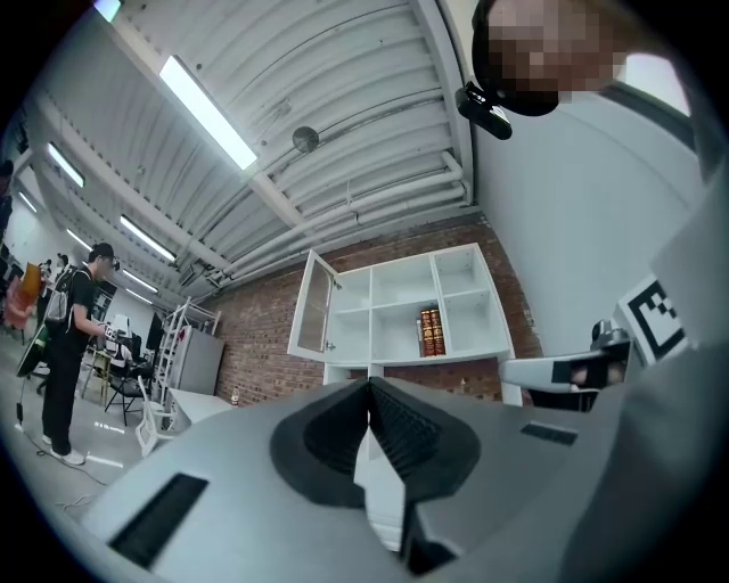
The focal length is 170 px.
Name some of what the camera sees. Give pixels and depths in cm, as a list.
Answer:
- cabinet door [313, 306]: 98.4 cm

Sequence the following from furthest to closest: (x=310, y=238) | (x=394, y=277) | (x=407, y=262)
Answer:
1. (x=310, y=238)
2. (x=394, y=277)
3. (x=407, y=262)

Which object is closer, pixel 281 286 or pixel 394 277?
pixel 394 277

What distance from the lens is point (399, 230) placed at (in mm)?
1706

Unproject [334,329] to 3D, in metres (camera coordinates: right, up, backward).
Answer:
(-0.207, -0.261, -1.120)

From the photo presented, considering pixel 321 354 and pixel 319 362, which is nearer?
pixel 321 354

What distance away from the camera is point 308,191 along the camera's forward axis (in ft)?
5.600

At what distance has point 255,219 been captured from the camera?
2009 millimetres

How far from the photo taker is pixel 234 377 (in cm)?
173.5

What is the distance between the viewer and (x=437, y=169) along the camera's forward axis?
1.409 metres

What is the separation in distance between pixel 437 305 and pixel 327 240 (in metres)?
1.400

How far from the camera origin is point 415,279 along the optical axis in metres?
1.270

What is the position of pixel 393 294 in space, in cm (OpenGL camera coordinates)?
(21.4, -2.8, -129.2)

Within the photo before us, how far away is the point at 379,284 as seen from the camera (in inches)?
50.71

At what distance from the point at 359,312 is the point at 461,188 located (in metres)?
1.309

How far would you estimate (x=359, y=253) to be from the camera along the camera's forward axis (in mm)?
1786

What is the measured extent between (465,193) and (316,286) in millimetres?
1430

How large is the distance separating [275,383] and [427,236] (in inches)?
80.63
